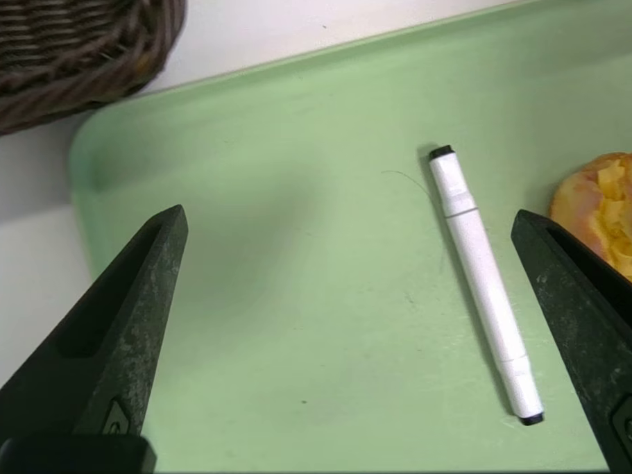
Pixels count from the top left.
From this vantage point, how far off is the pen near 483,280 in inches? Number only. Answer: 9.3
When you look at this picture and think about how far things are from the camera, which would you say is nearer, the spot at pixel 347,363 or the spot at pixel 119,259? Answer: spot at pixel 119,259
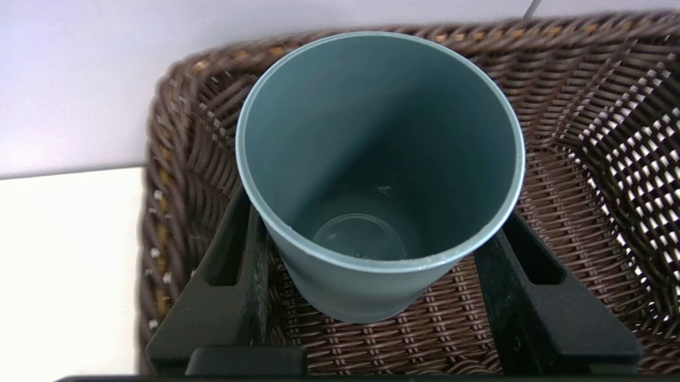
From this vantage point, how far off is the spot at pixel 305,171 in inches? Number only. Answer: 5.5
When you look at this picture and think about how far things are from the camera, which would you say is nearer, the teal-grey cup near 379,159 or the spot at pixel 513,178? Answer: spot at pixel 513,178
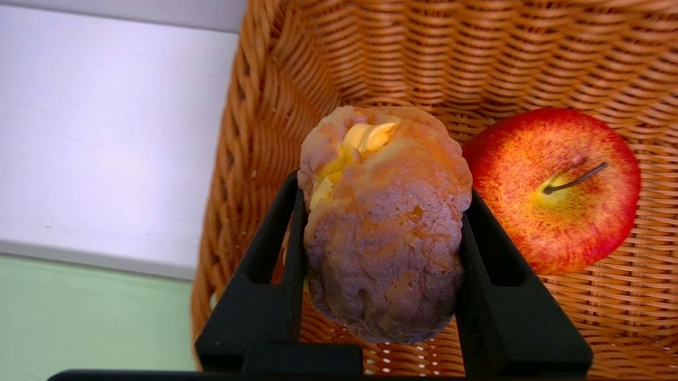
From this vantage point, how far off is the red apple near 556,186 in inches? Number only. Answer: 5.7
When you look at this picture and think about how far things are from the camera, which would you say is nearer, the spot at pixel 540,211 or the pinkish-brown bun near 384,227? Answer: pinkish-brown bun near 384,227
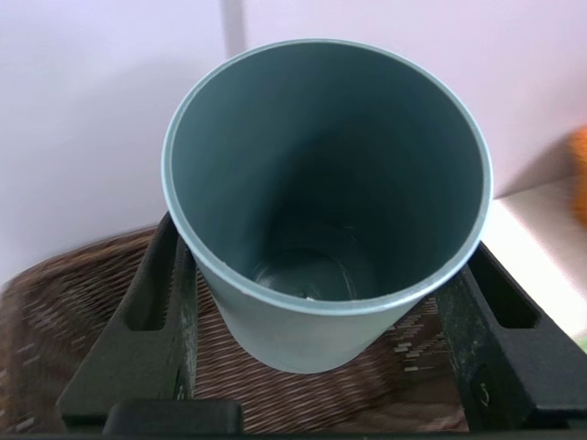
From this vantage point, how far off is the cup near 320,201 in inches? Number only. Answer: 6.2
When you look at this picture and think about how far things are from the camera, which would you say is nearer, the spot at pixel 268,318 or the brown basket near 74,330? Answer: spot at pixel 268,318
